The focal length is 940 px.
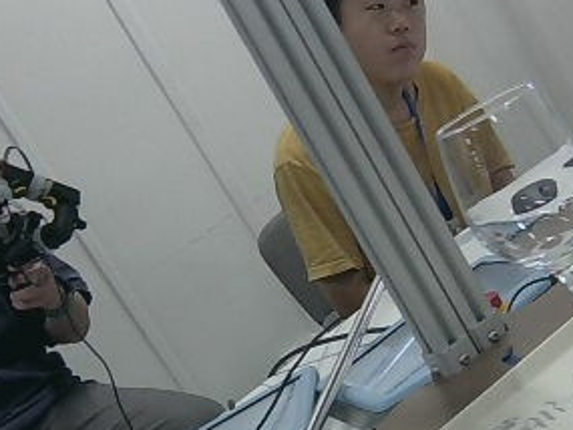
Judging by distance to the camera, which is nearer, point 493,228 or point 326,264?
point 493,228

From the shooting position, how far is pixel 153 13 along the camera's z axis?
2.69 meters

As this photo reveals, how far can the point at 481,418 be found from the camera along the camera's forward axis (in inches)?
24.86

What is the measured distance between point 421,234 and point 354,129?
0.314 feet

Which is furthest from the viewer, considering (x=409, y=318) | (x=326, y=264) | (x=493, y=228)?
(x=326, y=264)

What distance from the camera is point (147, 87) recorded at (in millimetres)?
2670

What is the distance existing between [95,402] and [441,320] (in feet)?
3.13

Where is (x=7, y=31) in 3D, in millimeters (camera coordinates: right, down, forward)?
(-723, -473, 2544)

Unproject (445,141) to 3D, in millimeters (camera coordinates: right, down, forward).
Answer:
(92, -42, 541)

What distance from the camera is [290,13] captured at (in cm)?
70.2

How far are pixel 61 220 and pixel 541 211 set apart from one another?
0.92 meters

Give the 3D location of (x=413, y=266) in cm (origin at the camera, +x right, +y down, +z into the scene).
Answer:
(9.9, 4.0, 72.3)

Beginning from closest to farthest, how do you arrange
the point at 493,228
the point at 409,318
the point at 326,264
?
the point at 493,228
the point at 409,318
the point at 326,264

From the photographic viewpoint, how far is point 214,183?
2.72 m

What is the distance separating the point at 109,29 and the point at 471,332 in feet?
6.88

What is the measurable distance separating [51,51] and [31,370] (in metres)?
1.21

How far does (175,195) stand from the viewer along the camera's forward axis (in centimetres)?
267.2

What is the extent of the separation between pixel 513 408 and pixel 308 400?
0.52 metres

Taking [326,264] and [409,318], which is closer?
[409,318]

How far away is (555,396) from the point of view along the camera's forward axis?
601 mm

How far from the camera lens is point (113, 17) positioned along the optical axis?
2.65 m

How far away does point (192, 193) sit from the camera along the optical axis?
269.0 centimetres
